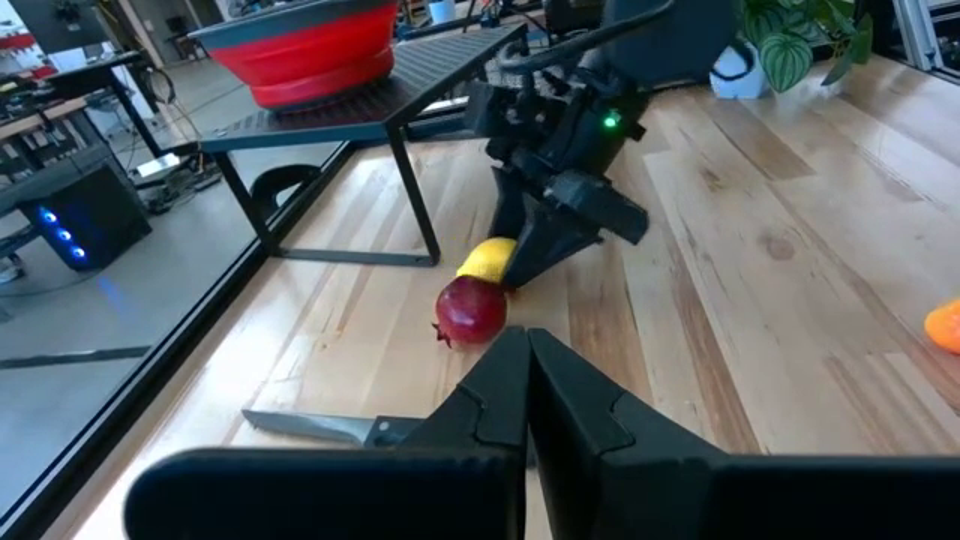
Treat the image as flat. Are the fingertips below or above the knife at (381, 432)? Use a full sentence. The fingertips appear above the knife at (381, 432) in the image.
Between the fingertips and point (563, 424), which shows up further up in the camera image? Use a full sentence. The fingertips are further up in the camera image.
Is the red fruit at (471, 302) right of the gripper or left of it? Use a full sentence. Horizontally, the red fruit at (471, 302) is offset from the gripper to the left.
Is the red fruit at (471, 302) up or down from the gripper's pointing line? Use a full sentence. In the end effector's frame, the vertical direction toward the red fruit at (471, 302) is down.
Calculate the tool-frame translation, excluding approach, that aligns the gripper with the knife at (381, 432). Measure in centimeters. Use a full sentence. In the gripper frame, pointing the fingers straight at the knife at (381, 432) calls for a shift of 7.0 cm left and 12.8 cm down.
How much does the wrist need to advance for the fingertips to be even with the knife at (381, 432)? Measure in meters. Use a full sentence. The approach depth from the fingertips to the knife at (381, 432) is about 0.138 m.
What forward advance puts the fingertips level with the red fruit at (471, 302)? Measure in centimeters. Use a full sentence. The fingertips would come level with the red fruit at (471, 302) after a forward move of 19.7 cm.
